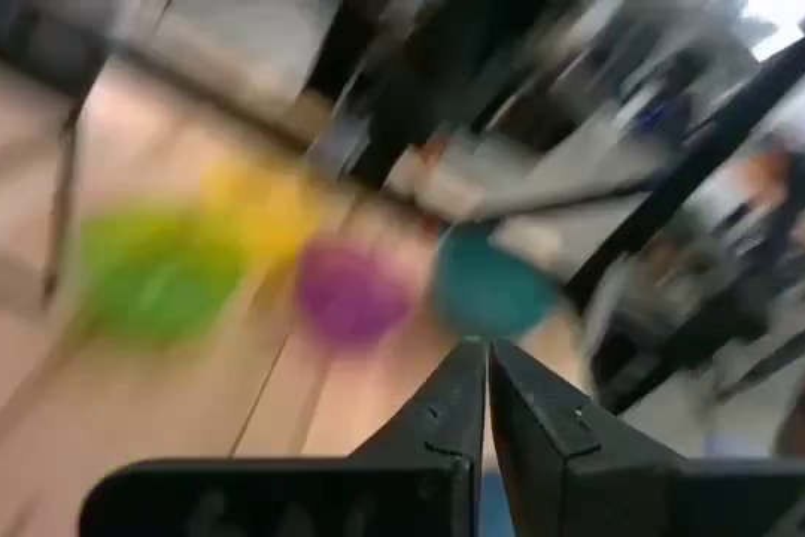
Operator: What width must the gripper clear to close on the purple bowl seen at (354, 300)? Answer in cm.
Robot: A grasp on the purple bowl seen at (354, 300) requires a jaw opening of about 11.3 centimetres.
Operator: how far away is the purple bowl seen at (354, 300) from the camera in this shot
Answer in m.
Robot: From the lens, the purple bowl seen at (354, 300) is about 0.500 metres away.
